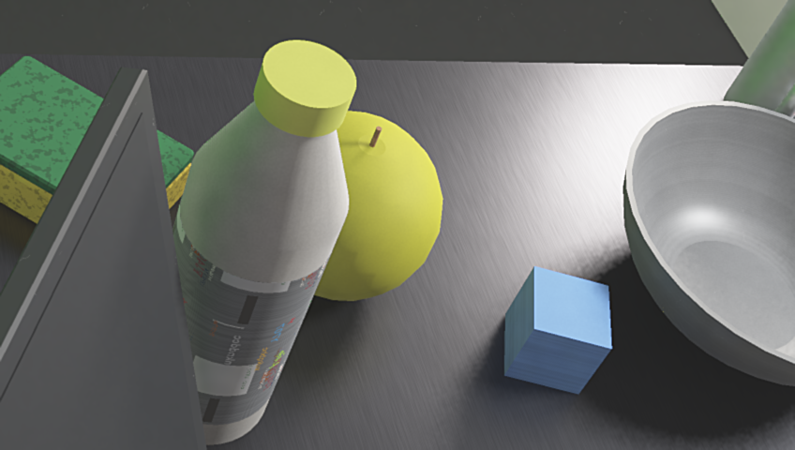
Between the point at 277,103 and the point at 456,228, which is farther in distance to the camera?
the point at 456,228

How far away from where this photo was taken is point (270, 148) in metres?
0.411

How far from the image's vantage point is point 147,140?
37.6 centimetres

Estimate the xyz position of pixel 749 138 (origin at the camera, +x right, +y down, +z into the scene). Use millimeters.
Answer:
(185, -46, 684)

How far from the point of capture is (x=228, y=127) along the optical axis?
42.7cm

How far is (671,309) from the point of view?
59.0 cm

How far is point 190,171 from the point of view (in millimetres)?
436

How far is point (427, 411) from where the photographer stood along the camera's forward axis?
557 millimetres

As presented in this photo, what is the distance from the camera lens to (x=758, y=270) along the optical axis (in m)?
0.676

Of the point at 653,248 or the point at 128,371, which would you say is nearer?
the point at 128,371

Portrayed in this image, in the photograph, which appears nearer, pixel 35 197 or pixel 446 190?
pixel 35 197

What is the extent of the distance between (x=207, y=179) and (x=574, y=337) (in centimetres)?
20.3

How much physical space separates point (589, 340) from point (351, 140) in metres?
0.135

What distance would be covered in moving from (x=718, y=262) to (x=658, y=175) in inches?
2.16

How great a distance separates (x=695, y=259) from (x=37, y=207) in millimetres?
327

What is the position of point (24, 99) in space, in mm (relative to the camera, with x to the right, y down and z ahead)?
(-161, -54, 563)

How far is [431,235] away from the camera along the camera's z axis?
55.3 centimetres

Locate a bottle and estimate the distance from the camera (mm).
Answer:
[262,231], 422 mm
